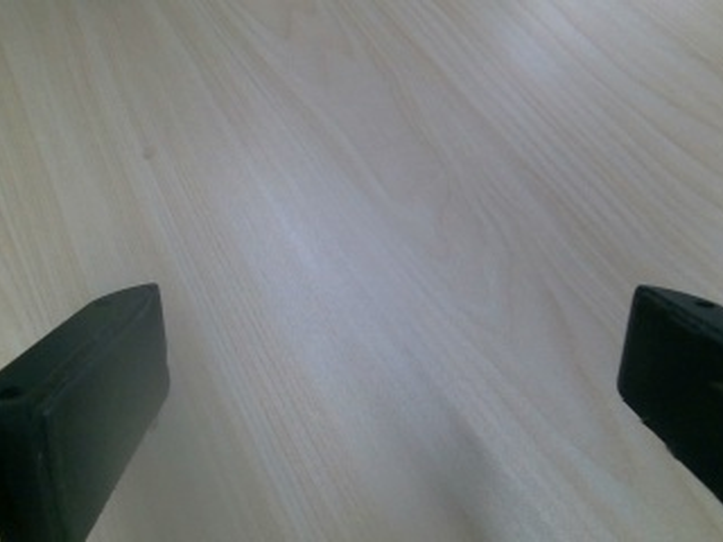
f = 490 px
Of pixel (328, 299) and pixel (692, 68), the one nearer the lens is pixel (328, 299).
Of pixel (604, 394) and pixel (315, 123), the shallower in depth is pixel (604, 394).
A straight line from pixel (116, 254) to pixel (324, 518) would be 126 mm long.
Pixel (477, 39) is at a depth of 245 mm.
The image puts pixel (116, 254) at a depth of 191 mm.
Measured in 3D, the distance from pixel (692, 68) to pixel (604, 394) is 171 mm.
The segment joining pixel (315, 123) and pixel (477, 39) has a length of 96 mm.
